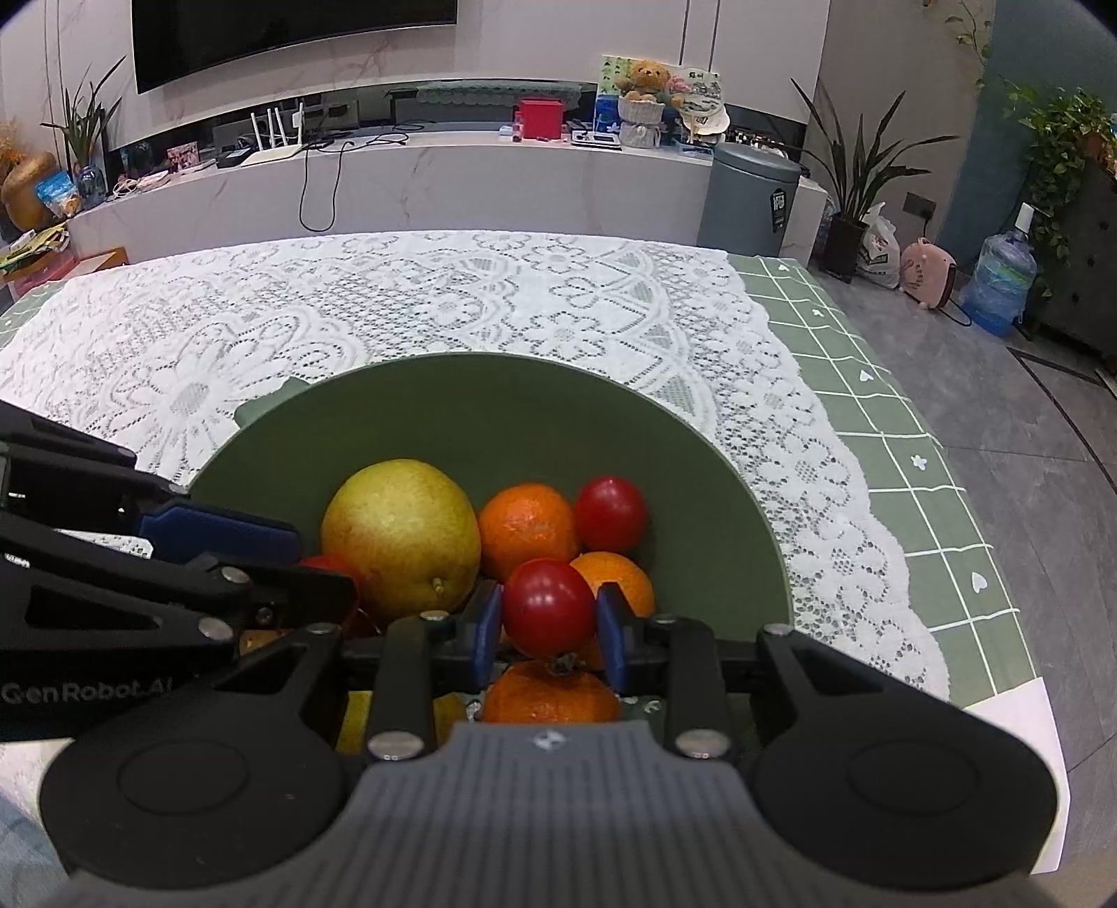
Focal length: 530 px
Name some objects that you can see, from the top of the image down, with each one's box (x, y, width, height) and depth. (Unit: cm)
- teddy bear: [616, 59, 63, 48]; 127.6 cm
- green potted plant: [792, 80, 167, 202]; 133.5 cm
- red box: [518, 99, 45, 41]; 132.5 cm
- white wifi router: [242, 101, 62, 65]; 129.8 cm
- gray trash can: [697, 142, 105, 114]; 115.7 cm
- green bowl: [191, 353, 599, 286]; 21.4 cm
- yellow pear: [320, 459, 161, 169]; 17.3 cm

